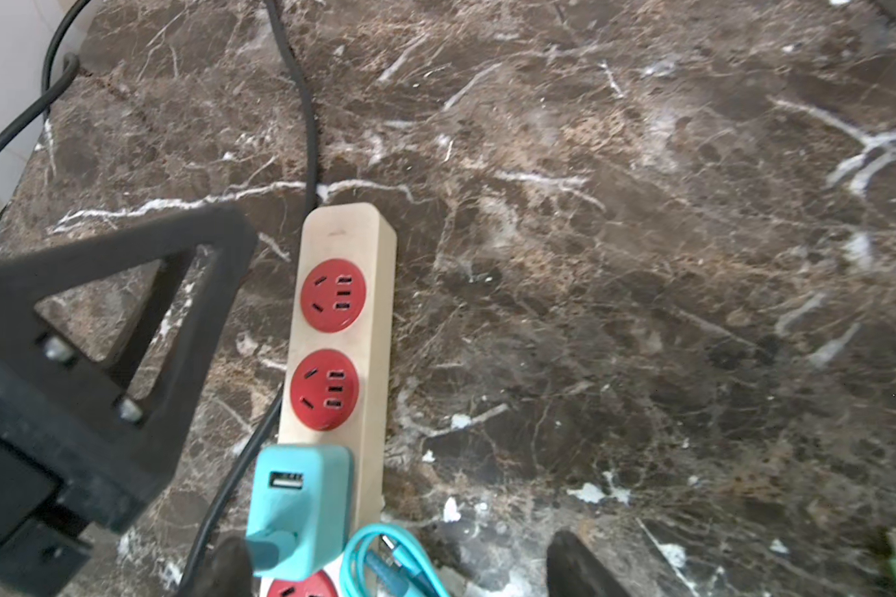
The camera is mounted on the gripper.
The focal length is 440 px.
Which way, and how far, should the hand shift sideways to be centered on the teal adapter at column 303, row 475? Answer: left: 34 millimetres
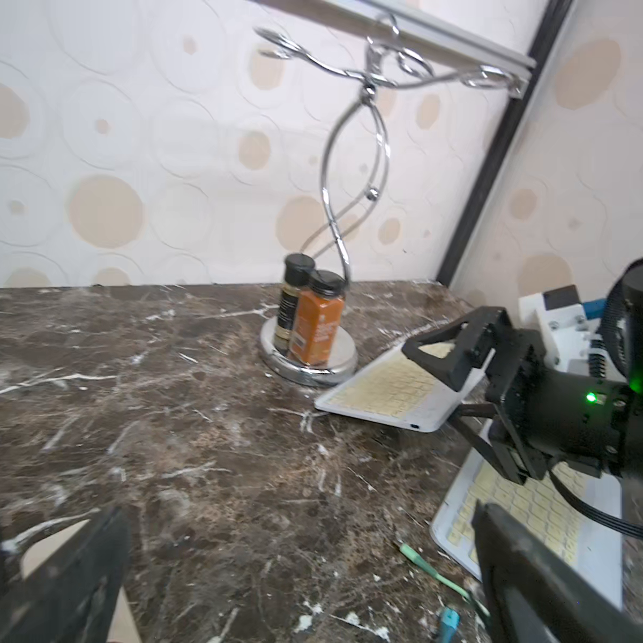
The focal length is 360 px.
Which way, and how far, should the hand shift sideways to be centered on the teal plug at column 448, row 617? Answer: right: 114 millimetres
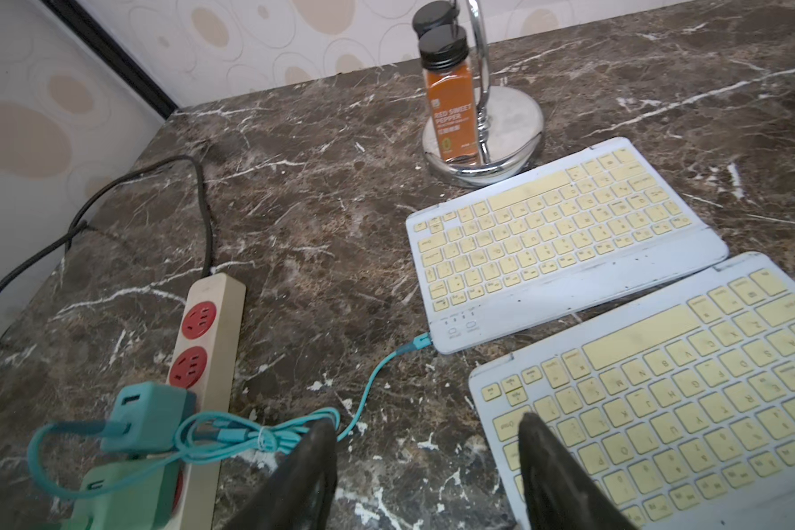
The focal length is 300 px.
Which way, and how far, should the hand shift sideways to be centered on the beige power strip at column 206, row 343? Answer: left: 211 millimetres
